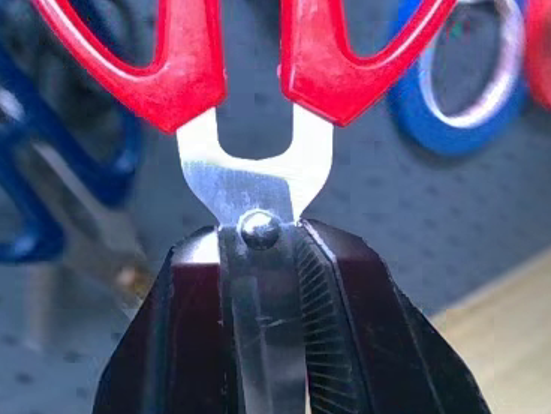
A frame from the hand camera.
[INFO] the spot at <324, 281> camera distance: 0.083 m.
[INFO] nearer the camera, the spot at <502, 101> or the spot at <310, 39>: The spot at <310, 39>.
[INFO] dist the spot at <499, 261> to the spot at <502, 101>: 0.142 m.
[INFO] camera-to-spot at <412, 120> distance: 0.343 m.
[INFO] distance from camera to the spot at <499, 261>: 0.474 m.
[INFO] straight-line distance the spot at <214, 146> to the spot at <520, 48>: 0.326 m.
[INFO] 3D distance between the spot at <412, 120> and the spot at <324, 281>: 0.276 m.
[INFO] farther item, the spot at <520, 48> vs the spot at <214, 146>: The spot at <520, 48>.
